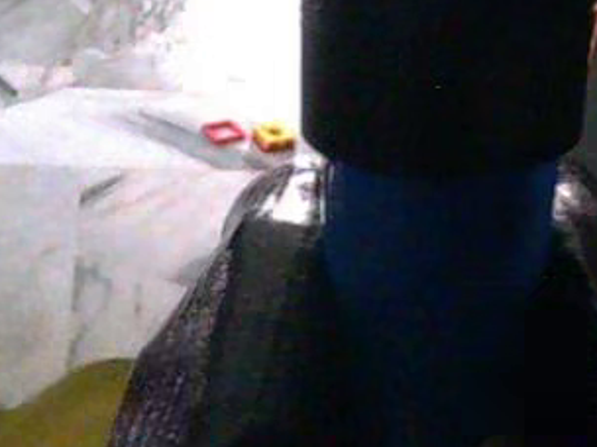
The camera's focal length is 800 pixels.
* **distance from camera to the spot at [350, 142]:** 6.2 cm
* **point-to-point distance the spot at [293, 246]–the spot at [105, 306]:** 116.1 cm
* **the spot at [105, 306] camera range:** 119.1 cm
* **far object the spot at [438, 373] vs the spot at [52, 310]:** the spot at [52, 310]
